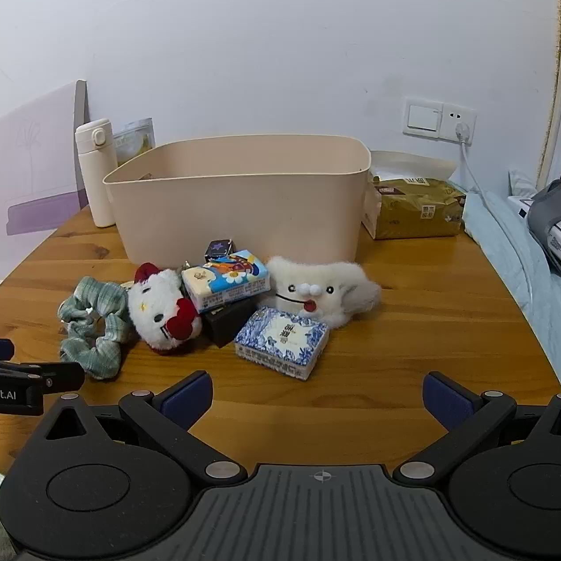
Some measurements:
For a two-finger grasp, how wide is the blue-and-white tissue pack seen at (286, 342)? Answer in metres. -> 0.064 meters
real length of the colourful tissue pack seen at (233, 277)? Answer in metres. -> 0.067 meters
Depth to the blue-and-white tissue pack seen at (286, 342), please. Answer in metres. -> 0.247 meters
